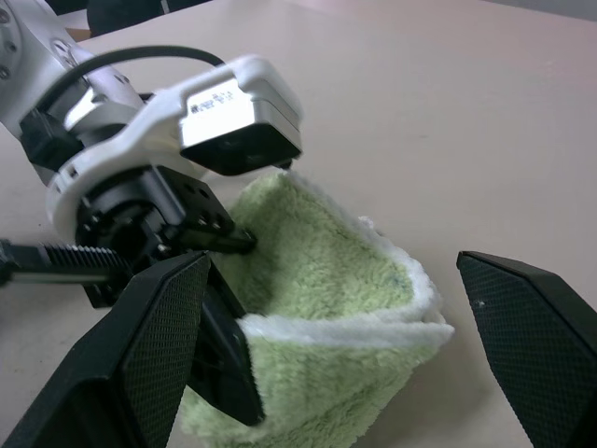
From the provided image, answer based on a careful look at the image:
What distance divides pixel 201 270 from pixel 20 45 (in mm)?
168

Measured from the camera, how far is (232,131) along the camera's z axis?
131mm

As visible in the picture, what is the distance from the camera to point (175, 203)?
5.51 inches

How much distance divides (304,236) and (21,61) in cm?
16.3

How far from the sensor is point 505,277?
80 millimetres

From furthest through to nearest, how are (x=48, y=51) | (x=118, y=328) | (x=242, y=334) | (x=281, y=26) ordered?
(x=281, y=26), (x=48, y=51), (x=242, y=334), (x=118, y=328)

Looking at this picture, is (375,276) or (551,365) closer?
(551,365)

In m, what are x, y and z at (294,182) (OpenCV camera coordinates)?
(0.000, -0.021, 0.185)

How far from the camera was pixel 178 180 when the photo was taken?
150mm

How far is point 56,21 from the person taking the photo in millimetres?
202

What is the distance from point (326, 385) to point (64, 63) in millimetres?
194

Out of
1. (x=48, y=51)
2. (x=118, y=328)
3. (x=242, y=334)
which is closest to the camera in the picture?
(x=118, y=328)

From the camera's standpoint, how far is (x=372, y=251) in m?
0.172

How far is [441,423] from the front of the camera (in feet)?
0.494

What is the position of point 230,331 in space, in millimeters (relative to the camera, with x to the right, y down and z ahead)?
(-21, 35, 121)

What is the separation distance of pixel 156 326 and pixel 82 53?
7.73 inches

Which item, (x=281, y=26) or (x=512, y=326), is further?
(x=281, y=26)

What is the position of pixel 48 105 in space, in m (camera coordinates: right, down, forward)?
(-0.115, -0.056, 0.170)

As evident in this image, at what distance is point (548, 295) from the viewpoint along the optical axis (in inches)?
2.73

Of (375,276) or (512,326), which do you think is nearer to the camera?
(512,326)

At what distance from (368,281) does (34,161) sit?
0.160 metres

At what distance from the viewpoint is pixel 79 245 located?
0.148m

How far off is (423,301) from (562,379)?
3.29 inches
